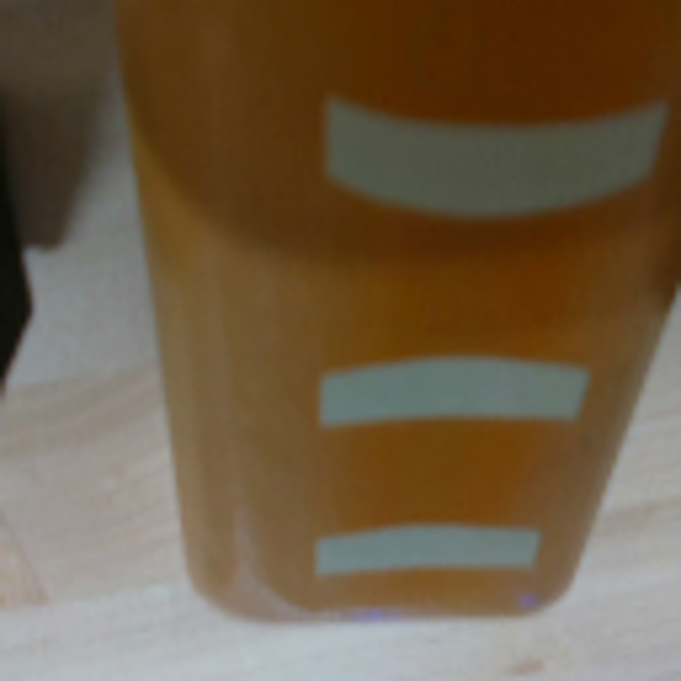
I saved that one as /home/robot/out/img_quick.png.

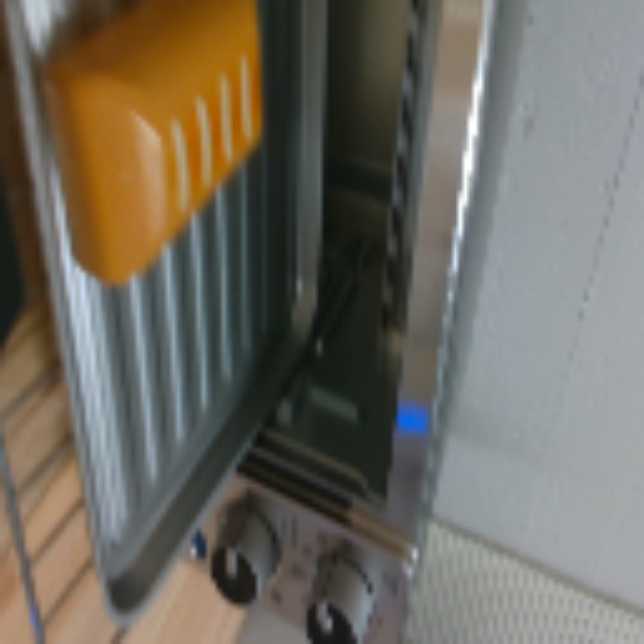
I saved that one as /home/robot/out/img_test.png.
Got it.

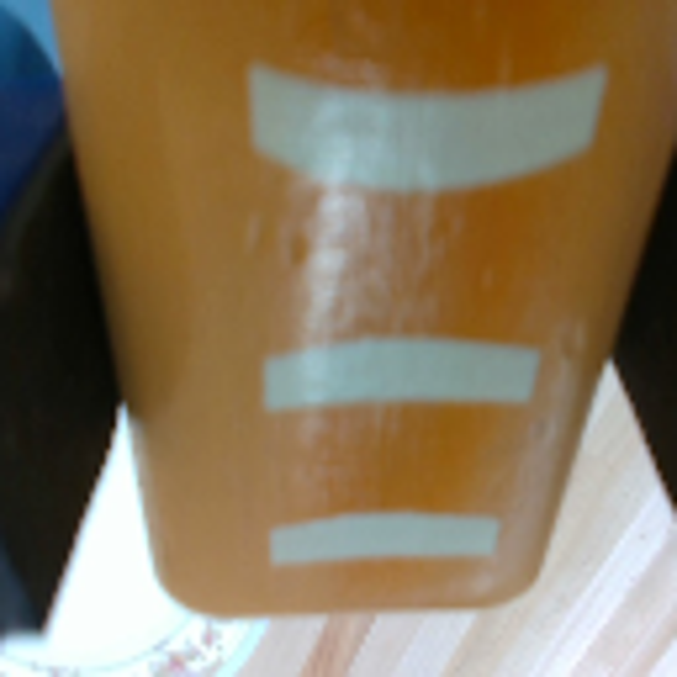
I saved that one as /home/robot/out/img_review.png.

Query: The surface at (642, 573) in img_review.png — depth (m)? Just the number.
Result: 0.455
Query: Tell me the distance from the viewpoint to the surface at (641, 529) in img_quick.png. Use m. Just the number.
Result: 0.106
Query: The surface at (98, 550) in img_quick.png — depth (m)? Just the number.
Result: 0.102
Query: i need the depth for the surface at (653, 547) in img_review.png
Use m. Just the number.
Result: 0.445
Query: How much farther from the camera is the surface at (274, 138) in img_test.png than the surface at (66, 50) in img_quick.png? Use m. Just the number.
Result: 0.282
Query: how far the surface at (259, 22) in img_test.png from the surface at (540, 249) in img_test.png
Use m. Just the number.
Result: 0.592
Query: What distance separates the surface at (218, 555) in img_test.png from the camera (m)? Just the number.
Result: 0.365
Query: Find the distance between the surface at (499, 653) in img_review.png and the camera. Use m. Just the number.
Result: 0.478
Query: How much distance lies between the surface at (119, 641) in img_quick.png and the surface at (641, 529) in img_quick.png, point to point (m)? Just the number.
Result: 0.088
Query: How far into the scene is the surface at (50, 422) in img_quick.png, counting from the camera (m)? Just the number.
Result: 0.088
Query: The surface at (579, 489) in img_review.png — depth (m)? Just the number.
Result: 0.422
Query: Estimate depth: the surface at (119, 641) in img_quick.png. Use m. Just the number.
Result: 0.115
